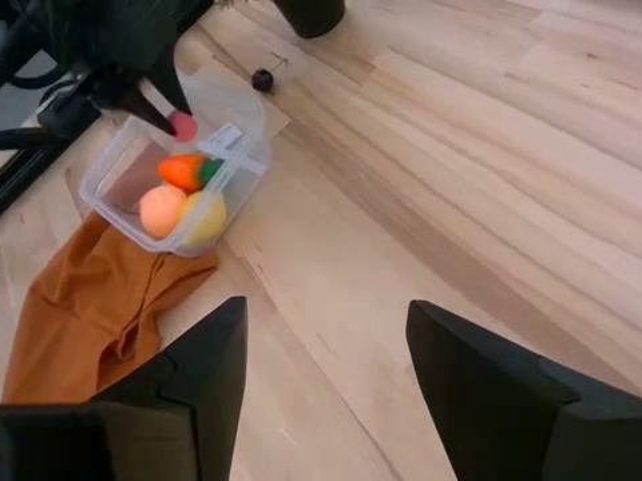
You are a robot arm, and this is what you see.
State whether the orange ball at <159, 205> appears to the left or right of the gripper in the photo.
left
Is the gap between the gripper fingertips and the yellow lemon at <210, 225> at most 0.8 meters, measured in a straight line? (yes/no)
Yes
